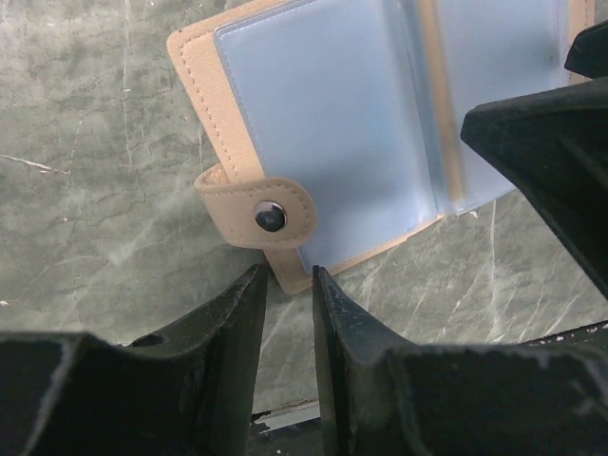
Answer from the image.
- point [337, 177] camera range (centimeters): 14
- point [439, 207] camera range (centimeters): 16
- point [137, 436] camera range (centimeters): 4
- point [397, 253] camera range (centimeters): 17
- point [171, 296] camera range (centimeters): 14
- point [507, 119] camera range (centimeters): 11
